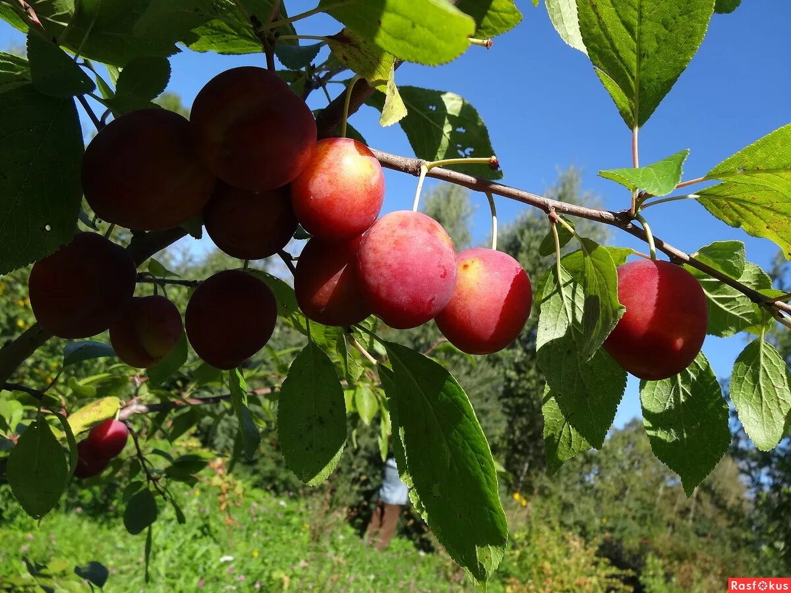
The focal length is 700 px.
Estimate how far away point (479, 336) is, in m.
0.203
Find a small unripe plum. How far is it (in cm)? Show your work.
Position in the image: (146, 172)
Edges: (86, 155), (210, 190)
Span in pixels = √((210 − 86)² + (190 − 155)²) = 129 px
True span ≈ 3.2 cm
Depth = focal length × true span ÷ span in pixels = 700 × 3.2 ÷ 129 = 17.4 cm
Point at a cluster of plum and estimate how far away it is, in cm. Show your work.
Position in the image: (100, 447)
Edges: (76, 476), (122, 422)
Span in pixels = √((122 − 76)² + (476 − 422)²) = 71 px
True span ≈ 4.1 cm
Depth = focal length × true span ÷ span in pixels = 700 × 4.1 ÷ 71 = 40.4 cm
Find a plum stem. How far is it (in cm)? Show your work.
Position in the image: (347, 103)
Edges: (341, 137), (355, 74)
Span in pixels = √((355 − 341)² + (137 − 74)²) = 65 px
True span ≈ 1.7 cm
Depth = focal length × true span ÷ span in pixels = 700 × 1.7 ÷ 65 = 18.3 cm
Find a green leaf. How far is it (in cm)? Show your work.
Position in the image: (448, 460)
Edges: (403, 346), (489, 576)
Span in pixels = √((489 − 403)² + (576 − 346)²) = 246 px
True span ≈ 7.3 cm
Depth = focal length × true span ÷ span in pixels = 700 × 7.3 ÷ 246 = 20.8 cm
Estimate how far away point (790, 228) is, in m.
0.210
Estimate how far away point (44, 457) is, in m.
0.264
